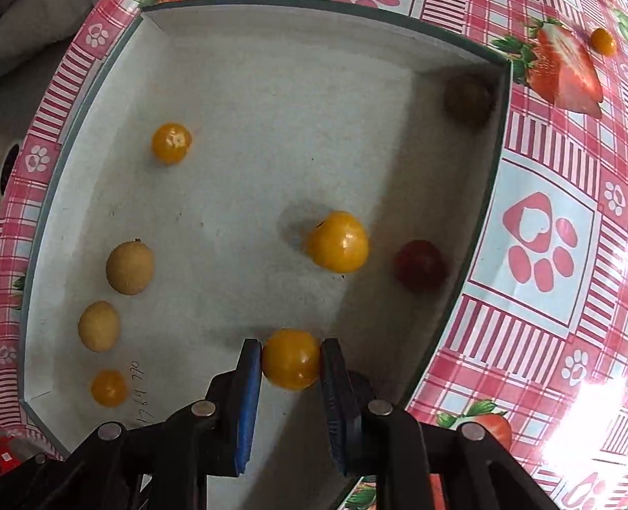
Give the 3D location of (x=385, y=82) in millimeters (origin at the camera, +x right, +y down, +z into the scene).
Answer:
(36, -85, 135)

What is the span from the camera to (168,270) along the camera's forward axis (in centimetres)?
14.6

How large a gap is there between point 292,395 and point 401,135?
0.420ft

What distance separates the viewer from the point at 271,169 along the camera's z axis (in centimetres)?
14.1

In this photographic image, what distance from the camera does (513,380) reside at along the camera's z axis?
117 millimetres

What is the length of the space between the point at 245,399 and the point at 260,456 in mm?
82

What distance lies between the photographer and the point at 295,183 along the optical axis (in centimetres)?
13.8

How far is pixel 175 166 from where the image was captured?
0.494 feet

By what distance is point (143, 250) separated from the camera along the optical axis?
5.21 inches

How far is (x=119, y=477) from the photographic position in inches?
1.84

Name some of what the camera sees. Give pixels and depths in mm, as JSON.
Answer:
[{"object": "strawberry tablecloth", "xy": [551, 239], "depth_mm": 118}, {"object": "red tomato", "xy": [420, 265], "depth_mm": 115}]

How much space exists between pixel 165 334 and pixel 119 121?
14.0cm

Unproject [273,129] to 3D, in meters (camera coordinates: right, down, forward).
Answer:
(-0.018, -0.061, 0.142)

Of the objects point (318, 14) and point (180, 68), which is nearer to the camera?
point (318, 14)

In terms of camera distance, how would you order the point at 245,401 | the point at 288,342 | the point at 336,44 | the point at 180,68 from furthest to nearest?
the point at 180,68, the point at 336,44, the point at 288,342, the point at 245,401

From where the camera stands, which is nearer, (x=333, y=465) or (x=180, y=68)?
(x=333, y=465)

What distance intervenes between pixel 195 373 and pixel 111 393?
2.17 inches

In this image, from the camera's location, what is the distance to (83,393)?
0.512 ft
